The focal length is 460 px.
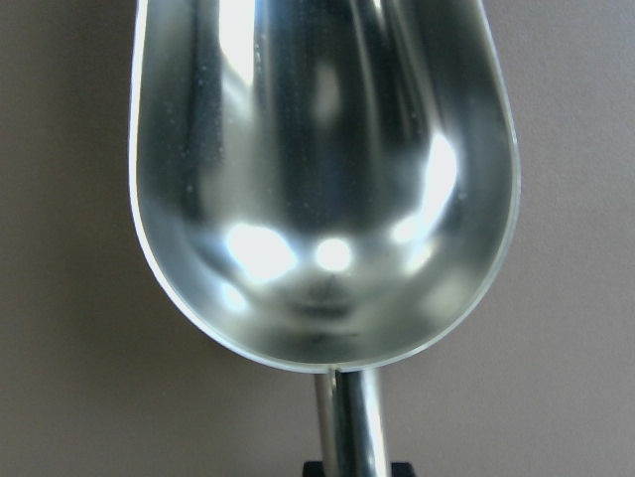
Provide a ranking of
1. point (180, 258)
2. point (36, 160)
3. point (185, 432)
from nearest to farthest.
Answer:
point (180, 258)
point (36, 160)
point (185, 432)

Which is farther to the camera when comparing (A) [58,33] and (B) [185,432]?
(B) [185,432]

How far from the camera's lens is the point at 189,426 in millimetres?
169

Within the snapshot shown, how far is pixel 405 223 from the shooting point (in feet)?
0.463

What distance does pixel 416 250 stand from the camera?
0.141 m

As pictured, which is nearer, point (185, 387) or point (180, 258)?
point (180, 258)

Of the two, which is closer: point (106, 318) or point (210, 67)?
point (210, 67)

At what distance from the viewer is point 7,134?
0.478ft

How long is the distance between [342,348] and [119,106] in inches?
4.04

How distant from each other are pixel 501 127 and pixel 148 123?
10.2cm

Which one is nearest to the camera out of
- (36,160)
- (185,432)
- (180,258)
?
(180,258)

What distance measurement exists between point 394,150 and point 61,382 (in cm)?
14.1

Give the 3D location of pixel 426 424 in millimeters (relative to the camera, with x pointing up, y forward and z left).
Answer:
(-72, 175, -41)

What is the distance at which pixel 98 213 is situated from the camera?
152mm

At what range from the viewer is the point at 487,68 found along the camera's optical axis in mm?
136

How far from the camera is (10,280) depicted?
15.5 centimetres

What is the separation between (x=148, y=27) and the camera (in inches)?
4.85

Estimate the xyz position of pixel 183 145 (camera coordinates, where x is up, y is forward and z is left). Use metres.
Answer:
(0.027, 0.133, 0.039)

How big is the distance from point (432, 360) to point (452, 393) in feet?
0.053

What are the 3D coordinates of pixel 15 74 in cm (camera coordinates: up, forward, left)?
(5.1, 14.2, 9.5)

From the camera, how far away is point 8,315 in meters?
0.157

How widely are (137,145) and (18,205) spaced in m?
0.058

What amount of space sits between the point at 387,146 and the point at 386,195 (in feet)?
0.049
